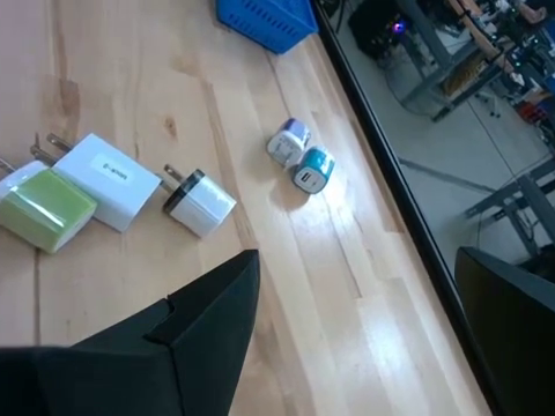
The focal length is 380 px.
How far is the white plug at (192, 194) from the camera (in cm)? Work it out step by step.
Physical size ≈ 3.3 cm
Edges: (174, 219), (206, 177)
Apparent size = √((206 − 174)² + (219 − 177)²) = 53 px
Depth = focal length × physical size ÷ apparent size = 380 × 3.3 ÷ 53 = 23.7 cm
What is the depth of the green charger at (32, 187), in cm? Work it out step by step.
Physical size ≈ 3.3 cm
Edges: (5, 226), (47, 167)
Apparent size = √((47 − 5)² + (226 − 167)²) = 72 px
Depth = focal length × physical size ÷ apparent size = 380 × 3.3 ÷ 72 = 17.4 cm
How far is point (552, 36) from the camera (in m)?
4.532
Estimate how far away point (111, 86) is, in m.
0.272
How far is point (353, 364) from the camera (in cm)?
28.6
